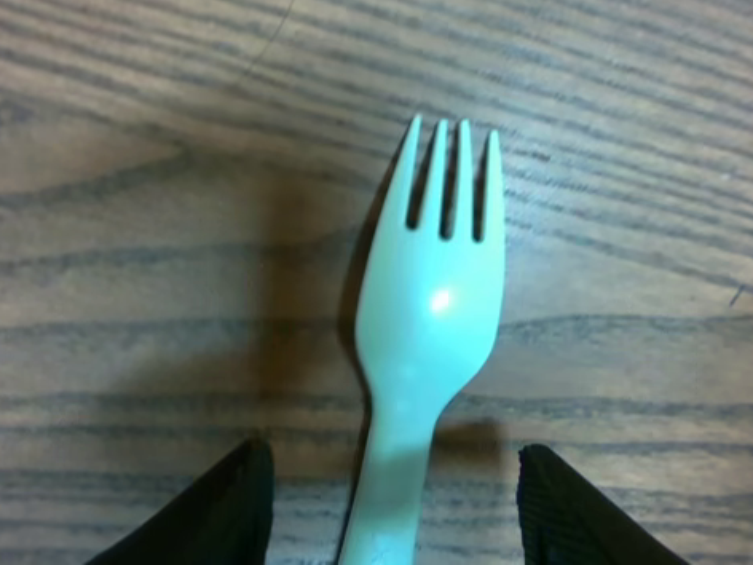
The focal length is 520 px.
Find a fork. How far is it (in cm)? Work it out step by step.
Pixel: (426, 318)
Edges: (356, 335), (488, 355)
Span in the image = √((488 − 356)² + (355 − 335)²) = 134 px
True span ≈ 2.7 cm
Distance from the camera = focal length × true span ÷ span in the image = 520 × 2.7 ÷ 134 = 10.5 cm
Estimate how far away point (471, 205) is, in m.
0.10
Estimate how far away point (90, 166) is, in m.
0.10
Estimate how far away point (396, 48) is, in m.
0.10
